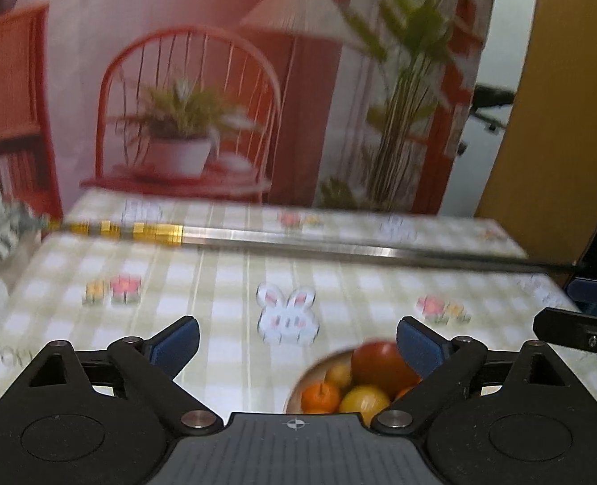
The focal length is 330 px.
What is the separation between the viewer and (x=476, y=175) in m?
1.092

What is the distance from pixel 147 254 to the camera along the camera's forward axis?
43.9cm

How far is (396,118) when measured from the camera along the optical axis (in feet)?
2.480

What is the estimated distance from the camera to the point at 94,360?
84 millimetres

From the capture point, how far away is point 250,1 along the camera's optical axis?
542 millimetres

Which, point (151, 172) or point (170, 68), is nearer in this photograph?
point (170, 68)

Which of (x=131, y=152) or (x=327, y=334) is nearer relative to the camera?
(x=327, y=334)

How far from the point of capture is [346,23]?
0.605 metres

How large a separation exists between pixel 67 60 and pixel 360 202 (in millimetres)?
812

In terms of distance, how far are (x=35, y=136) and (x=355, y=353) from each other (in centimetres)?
80.9

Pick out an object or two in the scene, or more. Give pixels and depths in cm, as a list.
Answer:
- bowl (303, 379): 28.5 cm
- long steel pole (347, 247): 49.4 cm
- yellow fruit (363, 400): 25.0 cm
- checked tablecloth (222, 287): 41.0 cm

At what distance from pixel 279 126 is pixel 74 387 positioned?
2.373ft

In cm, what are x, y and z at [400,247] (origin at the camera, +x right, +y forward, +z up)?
(16.0, 50.8, -0.8)

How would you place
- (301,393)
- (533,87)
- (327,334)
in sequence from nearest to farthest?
(301,393), (327,334), (533,87)

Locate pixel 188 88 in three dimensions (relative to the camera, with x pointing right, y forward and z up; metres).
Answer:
(-0.232, 0.626, 0.326)

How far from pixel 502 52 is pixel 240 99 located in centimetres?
112.0

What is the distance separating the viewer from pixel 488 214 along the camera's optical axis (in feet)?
2.467

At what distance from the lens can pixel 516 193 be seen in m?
0.673
